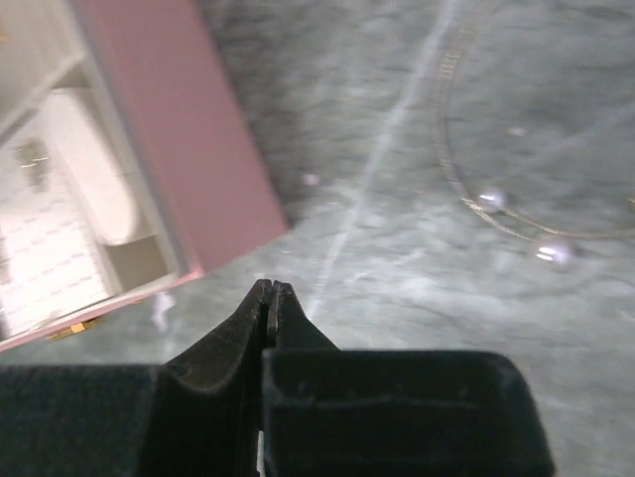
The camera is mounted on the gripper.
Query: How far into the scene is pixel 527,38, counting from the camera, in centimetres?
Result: About 17.3 centimetres
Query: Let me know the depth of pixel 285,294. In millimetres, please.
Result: About 125 millimetres
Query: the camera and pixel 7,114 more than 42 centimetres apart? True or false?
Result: False
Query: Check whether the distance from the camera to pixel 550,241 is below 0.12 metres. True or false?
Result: False
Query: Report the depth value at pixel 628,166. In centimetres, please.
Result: About 17.1 centimetres
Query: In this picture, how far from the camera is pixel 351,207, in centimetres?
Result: About 22.3 centimetres
